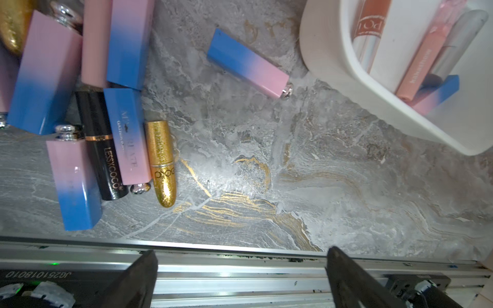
From where the picture was taken, the glitter lipstick at (161,163) is about 0.143 metres away.
From where the picture was taken, the black lipstick at (100,149) is about 0.129 metres away.
From where the picture was taken, the gradient lipstick at (248,62) is about 0.138 metres away.
The width across the gradient lipstick at (248,62) works out to 0.022 metres.
Taking its longest dimension, the gradient lipstick at (248,62) measures about 0.078 metres.
